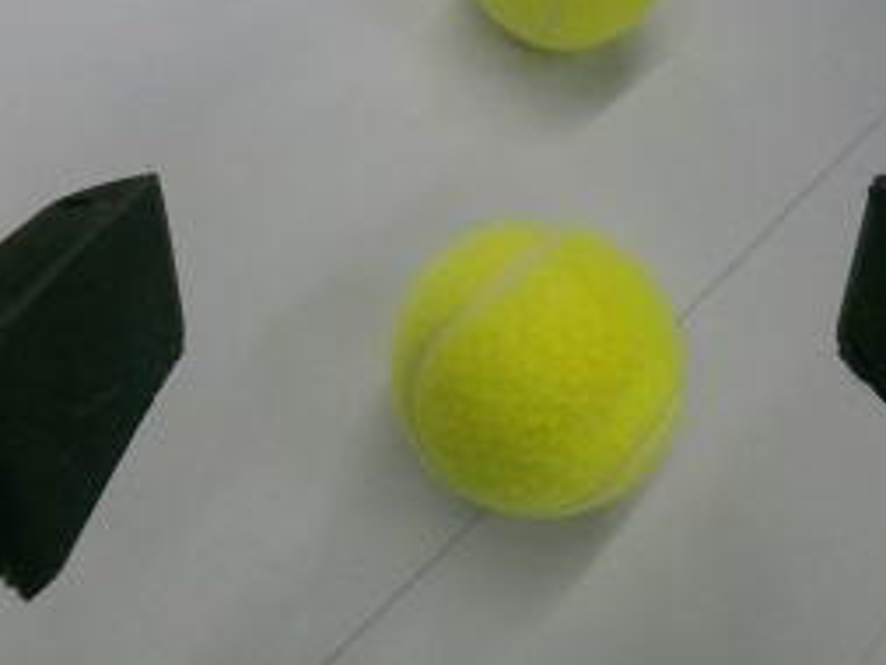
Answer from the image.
The width across the tennis ball near (x=537, y=334) works out to 2.4 in.
